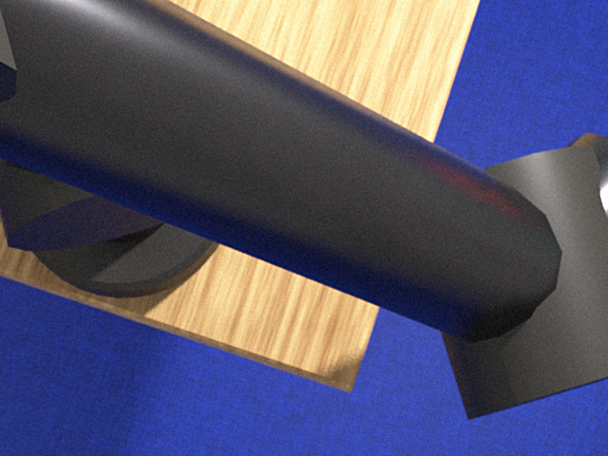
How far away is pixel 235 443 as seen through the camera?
159.5 centimetres

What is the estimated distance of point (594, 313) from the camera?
2.015 ft

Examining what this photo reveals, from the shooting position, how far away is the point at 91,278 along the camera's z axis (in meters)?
0.762

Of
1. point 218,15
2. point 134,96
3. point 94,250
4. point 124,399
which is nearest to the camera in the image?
point 134,96

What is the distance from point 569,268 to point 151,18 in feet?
0.800

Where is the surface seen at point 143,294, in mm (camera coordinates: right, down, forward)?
(-90, 37, 784)

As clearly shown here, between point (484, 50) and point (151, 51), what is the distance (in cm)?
126.7

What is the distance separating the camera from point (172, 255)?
2.510 feet

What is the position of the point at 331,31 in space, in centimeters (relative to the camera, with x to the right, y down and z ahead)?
(1.6, -11.6, 82.6)

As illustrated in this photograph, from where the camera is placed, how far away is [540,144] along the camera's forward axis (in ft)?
5.458

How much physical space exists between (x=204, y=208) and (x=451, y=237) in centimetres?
11.7

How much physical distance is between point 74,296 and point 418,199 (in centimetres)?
30.9

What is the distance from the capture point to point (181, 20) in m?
0.476

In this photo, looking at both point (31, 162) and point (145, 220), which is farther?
point (145, 220)

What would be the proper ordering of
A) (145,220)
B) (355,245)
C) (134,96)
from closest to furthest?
(134,96)
(355,245)
(145,220)

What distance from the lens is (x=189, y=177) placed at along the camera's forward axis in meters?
0.480

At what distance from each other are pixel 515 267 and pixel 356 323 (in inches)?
8.37

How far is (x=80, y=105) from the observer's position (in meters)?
0.442

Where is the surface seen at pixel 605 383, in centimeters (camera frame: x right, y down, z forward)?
(34.7, 17.9, 161.3)

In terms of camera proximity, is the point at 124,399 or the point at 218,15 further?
the point at 124,399

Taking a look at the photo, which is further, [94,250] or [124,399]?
[124,399]

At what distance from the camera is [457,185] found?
0.571m

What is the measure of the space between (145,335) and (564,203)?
104.4 cm
